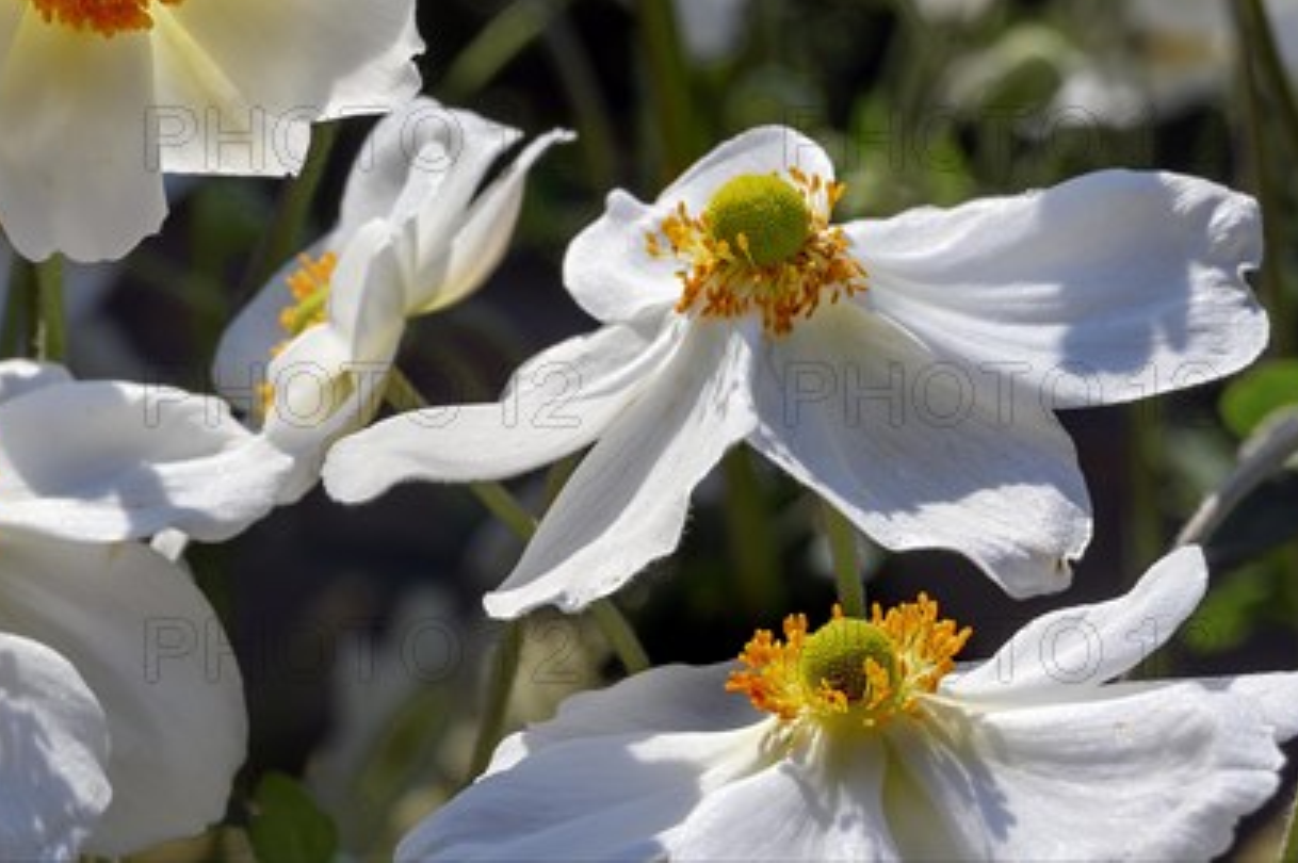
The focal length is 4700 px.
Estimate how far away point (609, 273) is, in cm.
43.3
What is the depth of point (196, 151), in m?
0.443
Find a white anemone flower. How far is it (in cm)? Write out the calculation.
Position in the image: (842, 359)
Edge pixels: (330, 461), (1245, 282)
Apparent size = √((1245 - 330)² + (461 - 282)²) = 932 px
True size ≈ 8.4 cm
Depth = focal length · true size / apparent size = 4700 · 8.4 / 932 = 42.4 cm
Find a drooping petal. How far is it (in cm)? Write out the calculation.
Position in the image: (1079, 282)
Edge pixels: (871, 276), (1248, 289)
Apparent size = √((1248 - 871)² + (289 - 276)²) = 377 px
True size ≈ 3.4 cm
Depth = focal length · true size / apparent size = 4700 · 3.4 / 377 = 42.4 cm
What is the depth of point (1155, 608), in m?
0.397
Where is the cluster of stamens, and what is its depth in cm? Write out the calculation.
Position in the image: (852, 666)
Edge pixels: (724, 685), (967, 640)
Apparent size = √((967 - 724)² + (685 - 640)²) = 247 px
True size ≈ 2.1 cm
Depth = focal length · true size / apparent size = 4700 · 2.1 / 247 = 40.0 cm
